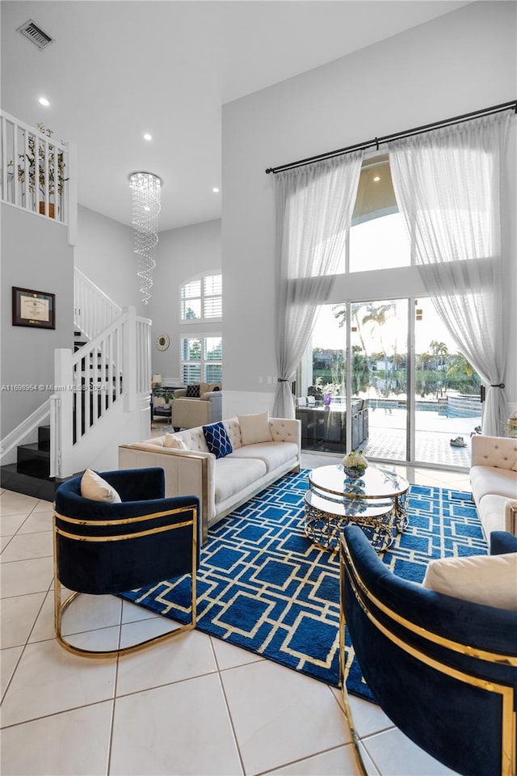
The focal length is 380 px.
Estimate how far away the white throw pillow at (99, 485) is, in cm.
198.1
